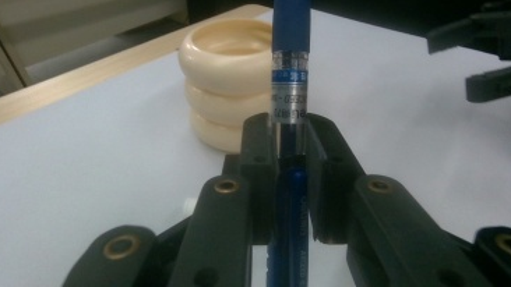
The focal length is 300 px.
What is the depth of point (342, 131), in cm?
31.4
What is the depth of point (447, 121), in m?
0.33
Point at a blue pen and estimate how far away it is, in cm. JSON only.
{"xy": [291, 45], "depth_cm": 10.2}
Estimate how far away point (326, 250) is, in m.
0.21
